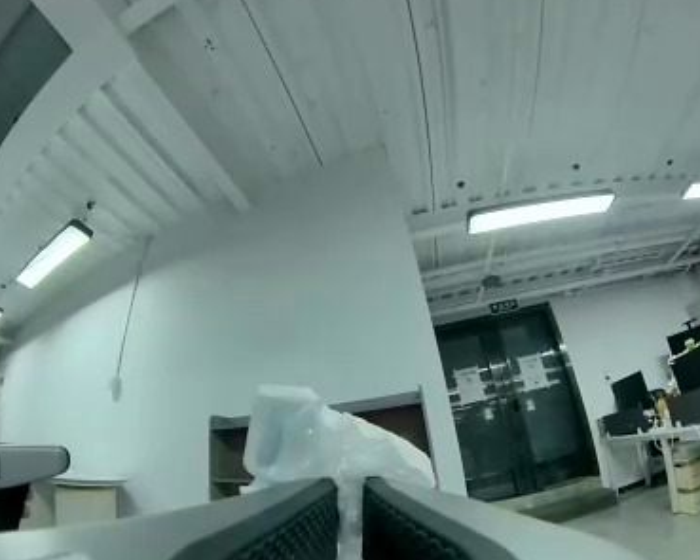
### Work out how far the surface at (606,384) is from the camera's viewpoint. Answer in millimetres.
Approx. 2607 millimetres.

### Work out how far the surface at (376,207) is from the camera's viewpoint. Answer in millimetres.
Approx. 1573 millimetres.

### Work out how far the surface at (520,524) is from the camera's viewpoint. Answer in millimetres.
Approx. 52 millimetres.

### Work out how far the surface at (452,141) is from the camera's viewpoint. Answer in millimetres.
Approx. 1868 millimetres.

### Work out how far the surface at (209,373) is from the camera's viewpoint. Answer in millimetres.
Approx. 1316 millimetres.

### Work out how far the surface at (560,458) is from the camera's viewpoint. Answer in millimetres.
Approx. 2480 millimetres.

